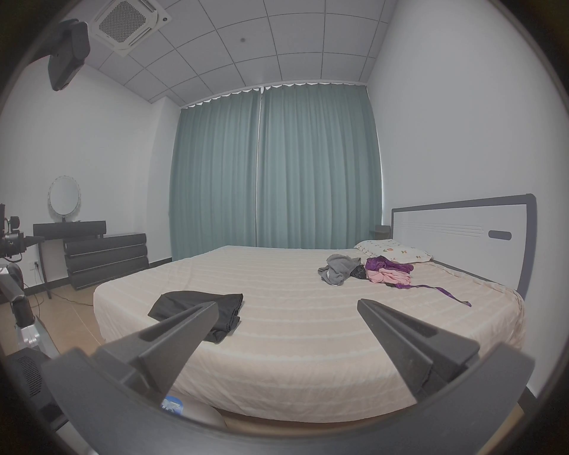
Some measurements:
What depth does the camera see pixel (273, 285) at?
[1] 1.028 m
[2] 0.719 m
[2]
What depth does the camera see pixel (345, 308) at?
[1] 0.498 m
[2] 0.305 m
[1]
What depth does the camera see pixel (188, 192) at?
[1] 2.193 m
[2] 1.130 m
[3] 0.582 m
[1]
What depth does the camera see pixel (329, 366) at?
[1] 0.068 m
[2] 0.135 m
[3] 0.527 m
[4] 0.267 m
[4]
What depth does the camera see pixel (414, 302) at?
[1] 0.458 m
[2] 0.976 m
[1]
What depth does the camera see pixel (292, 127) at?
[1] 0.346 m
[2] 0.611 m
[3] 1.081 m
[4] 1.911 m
[4]
